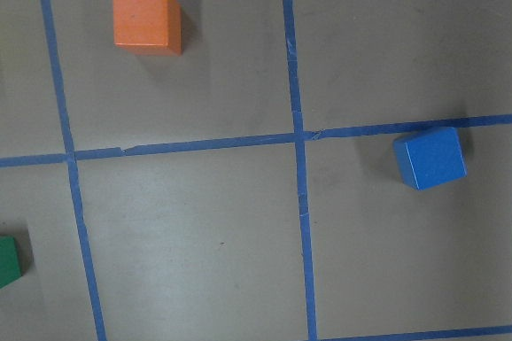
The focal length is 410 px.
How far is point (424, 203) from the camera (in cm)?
44.5
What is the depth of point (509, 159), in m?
0.436
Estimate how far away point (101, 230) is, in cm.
45.1
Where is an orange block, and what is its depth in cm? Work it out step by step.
Location: (146, 24)
Edge pixels: (114, 27), (180, 27)
Size in the image = 180 - 114 = 66 px
Actual size ~ 6.0 cm
Distance = focal length * actual size / size in the image = 410 * 6.0 / 66 = 37.3 cm
